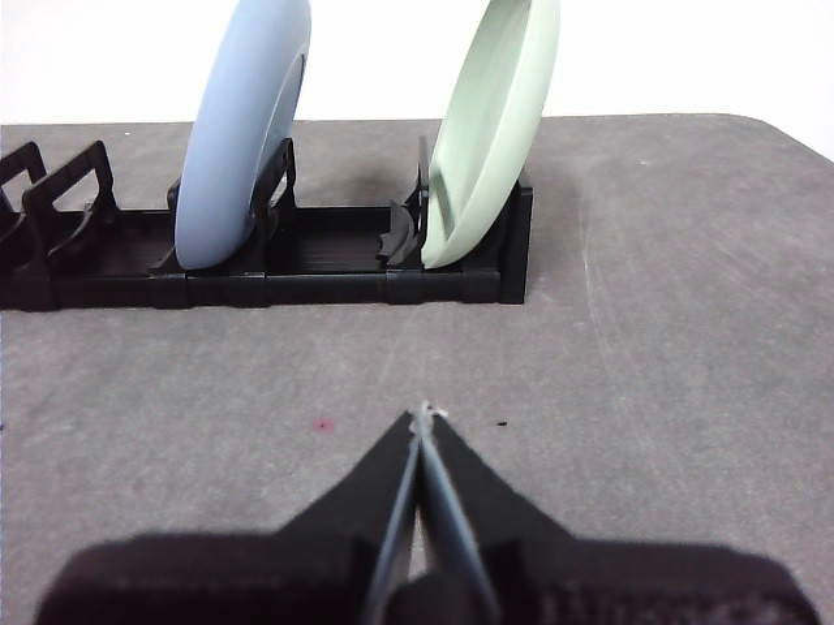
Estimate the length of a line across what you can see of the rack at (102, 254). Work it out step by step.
Actual size ≈ 8.8 cm
Edges: (265, 168), (267, 305)
Size in pixels = sqrt((267 - 265)^2 + (305 - 168)^2) = 137 px
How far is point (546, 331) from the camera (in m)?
0.361
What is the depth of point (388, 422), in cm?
29.7
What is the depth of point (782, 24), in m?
0.676
